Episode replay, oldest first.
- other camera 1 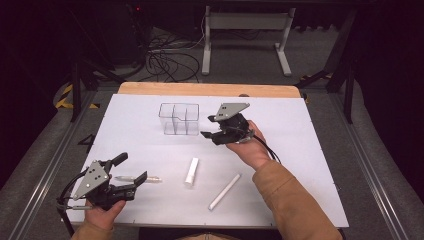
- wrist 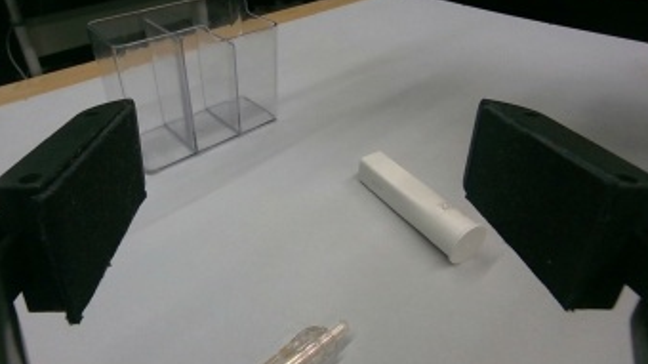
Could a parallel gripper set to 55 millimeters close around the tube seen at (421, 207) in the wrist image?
yes

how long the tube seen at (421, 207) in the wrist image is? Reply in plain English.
That's around 91 millimeters.

